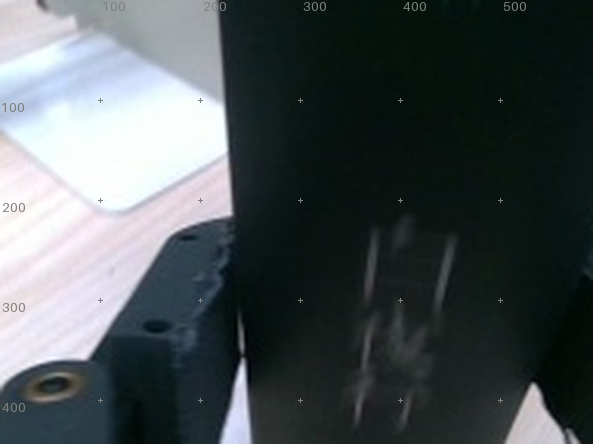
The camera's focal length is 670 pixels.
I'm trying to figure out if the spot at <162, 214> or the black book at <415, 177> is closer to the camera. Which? Closer: the black book at <415, 177>
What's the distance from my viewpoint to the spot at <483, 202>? The depth is 5.9 cm.
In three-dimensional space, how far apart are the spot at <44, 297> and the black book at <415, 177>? Estimated: 20.2 cm.
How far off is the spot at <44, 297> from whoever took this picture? 23.3 cm from the camera.
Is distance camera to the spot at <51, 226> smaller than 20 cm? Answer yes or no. no
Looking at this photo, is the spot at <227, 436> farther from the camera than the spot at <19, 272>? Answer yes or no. no
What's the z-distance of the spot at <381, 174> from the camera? 5.9 cm.
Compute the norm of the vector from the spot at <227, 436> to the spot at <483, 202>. I'd say 15.6 cm.
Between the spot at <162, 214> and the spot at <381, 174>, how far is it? About 21.5 cm, straight-line.
